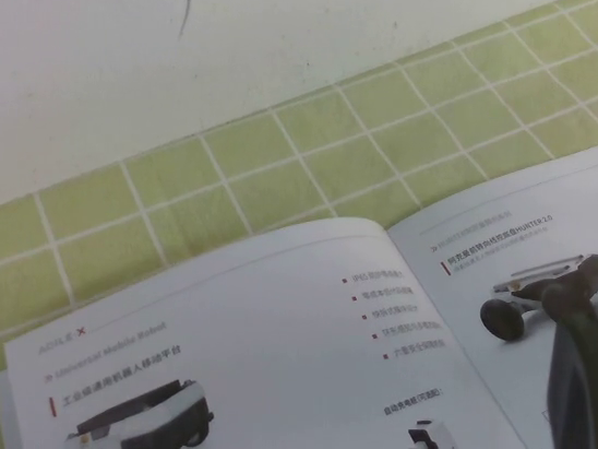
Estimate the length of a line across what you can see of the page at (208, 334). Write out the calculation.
True size ~ 20.8 cm
Edges: (30, 334), (450, 334)
Size in pixels = 450 - 30 = 420 px
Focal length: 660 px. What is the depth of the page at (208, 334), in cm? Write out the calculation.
Depth = focal length * true size / size in pixels = 660 * 20.8 / 420 = 32.7 cm
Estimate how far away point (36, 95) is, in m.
0.326
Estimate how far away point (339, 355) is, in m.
0.320
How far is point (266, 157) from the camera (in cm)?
42.2
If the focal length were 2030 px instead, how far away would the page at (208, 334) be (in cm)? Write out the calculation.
Depth = focal length * true size / size in pixels = 2030 * 20.8 / 420 = 100.5 cm
